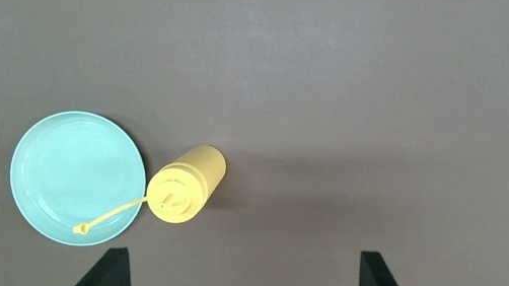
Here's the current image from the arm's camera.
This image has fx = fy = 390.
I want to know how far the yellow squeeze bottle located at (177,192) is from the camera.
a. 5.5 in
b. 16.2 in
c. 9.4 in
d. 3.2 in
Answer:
b
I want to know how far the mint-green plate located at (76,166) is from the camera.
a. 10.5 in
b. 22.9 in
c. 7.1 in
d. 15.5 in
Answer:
b
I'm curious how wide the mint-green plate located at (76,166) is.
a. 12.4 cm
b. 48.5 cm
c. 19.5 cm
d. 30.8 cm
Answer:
c
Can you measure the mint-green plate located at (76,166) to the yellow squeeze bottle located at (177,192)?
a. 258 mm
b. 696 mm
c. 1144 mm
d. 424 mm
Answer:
a
